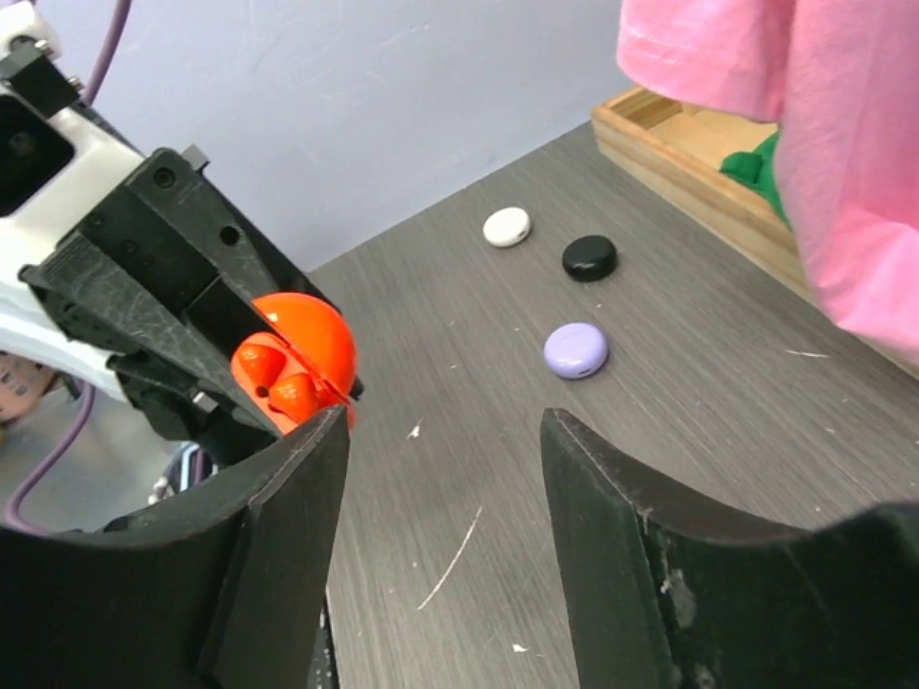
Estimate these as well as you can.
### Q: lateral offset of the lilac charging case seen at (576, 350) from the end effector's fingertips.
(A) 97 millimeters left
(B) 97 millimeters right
B

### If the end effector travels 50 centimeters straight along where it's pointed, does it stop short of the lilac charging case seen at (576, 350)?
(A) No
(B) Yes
A

